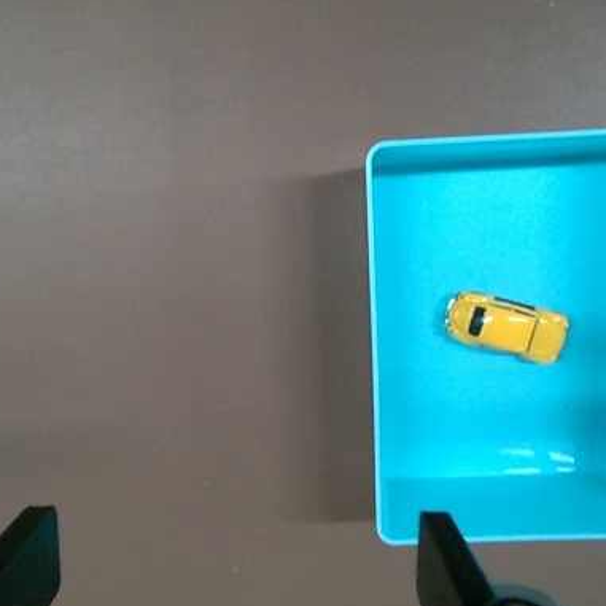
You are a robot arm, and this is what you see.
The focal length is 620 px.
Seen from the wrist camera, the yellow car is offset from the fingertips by 8.9 inches right.
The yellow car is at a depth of 20.9 inches.
